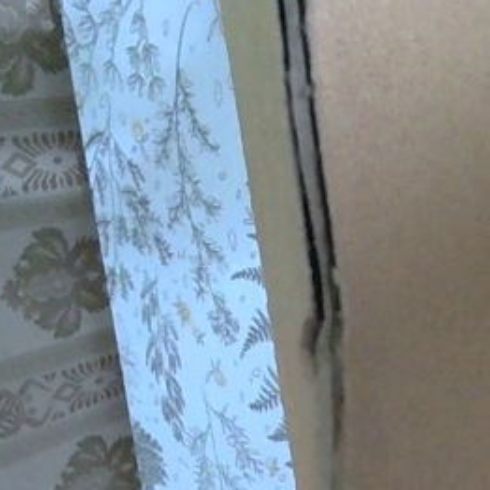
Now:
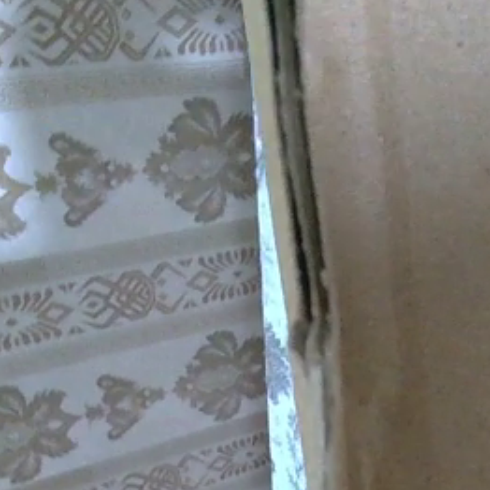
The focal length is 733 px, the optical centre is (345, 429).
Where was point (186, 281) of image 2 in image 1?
[52, 394]
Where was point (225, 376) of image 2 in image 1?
[99, 479]
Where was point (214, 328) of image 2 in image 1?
[83, 434]
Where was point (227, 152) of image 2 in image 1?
[76, 273]
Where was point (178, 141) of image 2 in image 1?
[31, 267]
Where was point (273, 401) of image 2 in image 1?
out of view
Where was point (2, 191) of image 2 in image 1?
out of view
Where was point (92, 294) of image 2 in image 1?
out of view
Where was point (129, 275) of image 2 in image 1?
out of view
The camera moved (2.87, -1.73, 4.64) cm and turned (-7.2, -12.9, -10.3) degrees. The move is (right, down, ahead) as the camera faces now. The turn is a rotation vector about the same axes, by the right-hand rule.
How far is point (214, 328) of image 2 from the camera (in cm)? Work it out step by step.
In image 1: (83, 434)
Lens distortion: small
Without the rotation = (83, 434) rotated by (7.2, 12.9, 10.3) degrees = (267, 313)
Disparity in x = 267 - 214 = 53 px
Pixels from centre = 267 - 345 = -78 px
Depth = (focal length * move right - pixels from centre * move ahead) / disparity = (733 * 2.87 - (-78) * 4.64) / 53 = (2103.71 - (-361.92)) / 53 = 2465.63 / 53 = 46.5 cm
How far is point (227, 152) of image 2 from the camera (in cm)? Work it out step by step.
In image 1: (76, 273)
Lens distortion: small
Without the rotation = (76, 273) rotated by (7.2, 12.9, 10.3) degrees = (284, 153)
Disparity in x = 284 - 227 = 57 px
Pixels from centre = 284 - 345 = -61 px
Depth = (focal length * move right - pixels from centre * move ahead) / disparity = (733 * 2.87 - (-61) * 4.64) / 57 = (2103.71 - (-283.04)) / 57 = 2386.75 / 57 = 41.9 cm
